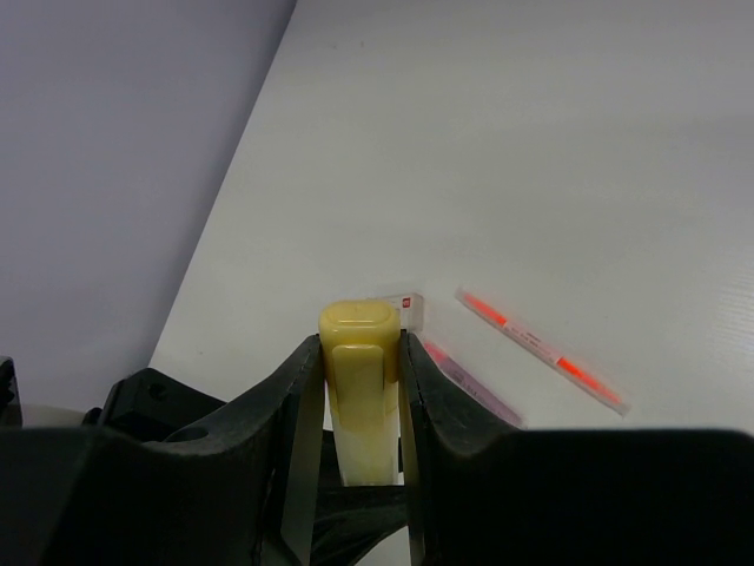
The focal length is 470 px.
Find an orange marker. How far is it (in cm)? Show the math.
Pixel: (514, 330)
Edges: (458, 291), (627, 410)
Size in pixels = √((627 - 458)² + (410 - 291)²) = 207 px
True size ≈ 15.0 cm
Distance from the camera = focal length × true size / size in pixels = 470 × 15.0 / 207 = 34.1 cm
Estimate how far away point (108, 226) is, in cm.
57.7
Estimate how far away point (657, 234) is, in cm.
31.5
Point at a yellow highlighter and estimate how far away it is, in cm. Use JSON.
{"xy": [359, 330], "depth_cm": 12.7}
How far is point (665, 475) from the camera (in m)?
0.03
